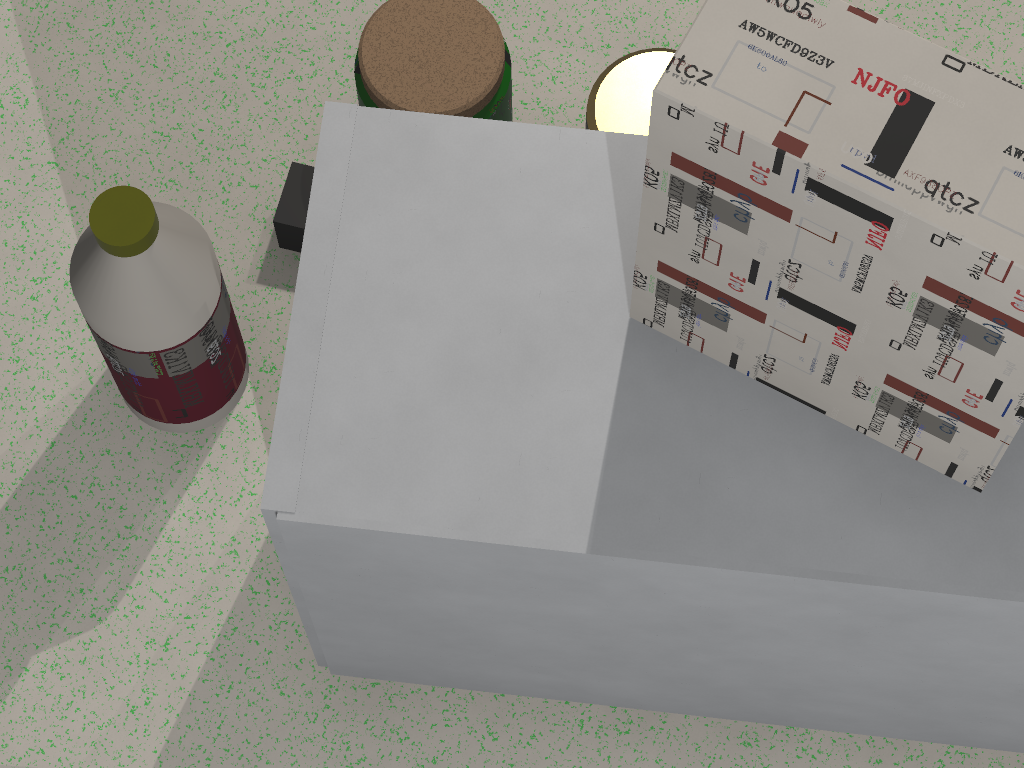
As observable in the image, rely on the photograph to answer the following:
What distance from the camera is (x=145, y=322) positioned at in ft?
3.718

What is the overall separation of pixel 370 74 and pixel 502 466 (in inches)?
12.44

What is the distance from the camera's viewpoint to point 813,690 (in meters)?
1.138

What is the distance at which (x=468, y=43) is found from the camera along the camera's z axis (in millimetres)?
1224

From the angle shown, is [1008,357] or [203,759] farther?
[203,759]

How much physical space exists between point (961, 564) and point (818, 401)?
86 mm

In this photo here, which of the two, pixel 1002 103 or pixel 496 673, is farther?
pixel 496 673

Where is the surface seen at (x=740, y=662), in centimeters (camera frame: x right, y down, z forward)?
(10.4, 12.7, 110.3)

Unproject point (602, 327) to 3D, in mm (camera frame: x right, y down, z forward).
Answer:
(37, -23, 995)

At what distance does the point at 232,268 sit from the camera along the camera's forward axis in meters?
1.305

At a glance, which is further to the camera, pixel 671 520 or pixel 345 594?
pixel 345 594

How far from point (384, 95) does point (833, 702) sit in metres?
0.374

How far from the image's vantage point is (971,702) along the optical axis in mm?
1123

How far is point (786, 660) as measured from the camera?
1089 mm

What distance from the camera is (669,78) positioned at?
2.632ft

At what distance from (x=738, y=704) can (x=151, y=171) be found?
0.436m

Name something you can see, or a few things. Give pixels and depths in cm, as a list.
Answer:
- bottle (159, 311): 113.1 cm

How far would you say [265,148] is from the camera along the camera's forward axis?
1.329m
